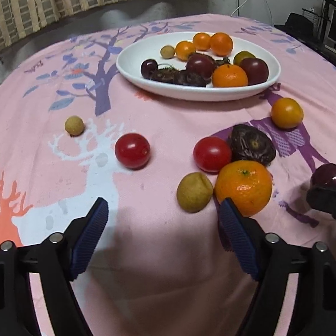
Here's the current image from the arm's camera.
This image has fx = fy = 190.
Input: Before I do anything, I need to know how wide the small yellow-brown fruit at x=194, y=192 is. Answer in cm. Reply in plain English.
Output: About 2.8 cm, judging by the image.
Input: Which one's further back, the white plate at x=136, y=60 or the dark wrinkled fruit at x=252, y=144? Reply in plain English.
Output: The white plate, by depth.
Input: Report the point-to-point distance between the dark wrinkled fruit at x=252, y=144 and the mandarin at x=244, y=187. Answer in cm. Reply in plain English.
Output: It's about 4.9 cm.
